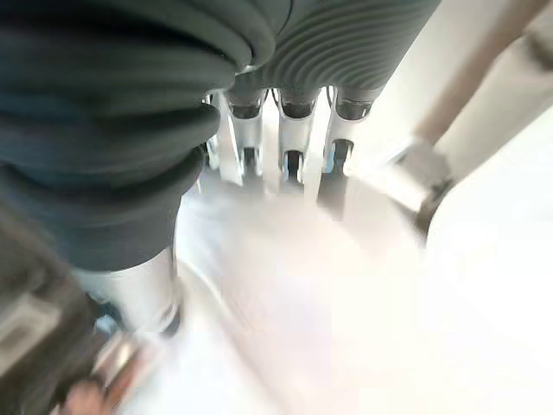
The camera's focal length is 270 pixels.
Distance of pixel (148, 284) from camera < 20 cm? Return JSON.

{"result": true}

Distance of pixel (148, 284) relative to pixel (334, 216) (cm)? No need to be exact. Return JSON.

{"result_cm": 14}

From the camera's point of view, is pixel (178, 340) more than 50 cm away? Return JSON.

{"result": false}

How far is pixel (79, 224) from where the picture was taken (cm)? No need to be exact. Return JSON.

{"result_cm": 7}

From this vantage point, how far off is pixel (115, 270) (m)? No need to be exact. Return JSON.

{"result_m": 0.15}

